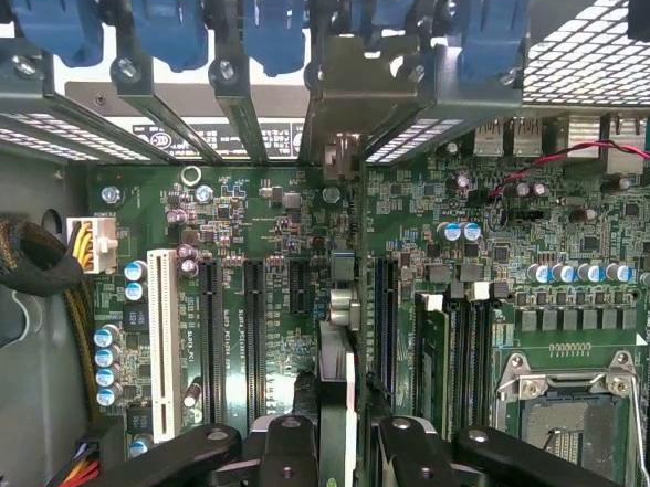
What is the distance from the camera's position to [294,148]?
17.9 centimetres

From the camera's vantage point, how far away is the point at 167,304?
19.1 centimetres

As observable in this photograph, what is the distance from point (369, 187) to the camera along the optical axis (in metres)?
0.206

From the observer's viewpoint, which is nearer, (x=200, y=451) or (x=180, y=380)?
(x=200, y=451)

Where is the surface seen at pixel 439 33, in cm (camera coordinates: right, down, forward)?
(2.4, -4.4, 9.3)

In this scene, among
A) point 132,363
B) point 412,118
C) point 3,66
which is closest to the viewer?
point 3,66

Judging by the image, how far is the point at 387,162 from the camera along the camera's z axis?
0.195m

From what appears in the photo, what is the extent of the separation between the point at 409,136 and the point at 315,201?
0.076 metres

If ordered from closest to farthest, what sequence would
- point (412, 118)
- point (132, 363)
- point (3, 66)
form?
point (3, 66) < point (412, 118) < point (132, 363)

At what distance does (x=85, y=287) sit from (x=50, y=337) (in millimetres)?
25

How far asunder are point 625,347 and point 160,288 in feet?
0.754

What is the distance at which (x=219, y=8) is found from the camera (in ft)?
0.275

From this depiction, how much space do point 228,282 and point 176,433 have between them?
0.073 m

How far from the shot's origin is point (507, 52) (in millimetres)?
87

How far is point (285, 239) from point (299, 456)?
0.125 metres

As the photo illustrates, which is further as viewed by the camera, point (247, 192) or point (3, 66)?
point (247, 192)

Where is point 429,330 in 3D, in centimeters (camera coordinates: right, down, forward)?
(4.8, 4.0, 20.0)

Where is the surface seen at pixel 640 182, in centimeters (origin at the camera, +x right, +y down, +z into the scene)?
(15.6, -3.0, 21.7)

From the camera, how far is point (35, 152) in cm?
15.6

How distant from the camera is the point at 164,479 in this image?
0.081 m

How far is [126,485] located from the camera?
77 millimetres

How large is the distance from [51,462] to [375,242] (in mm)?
166

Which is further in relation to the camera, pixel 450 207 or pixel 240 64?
pixel 450 207
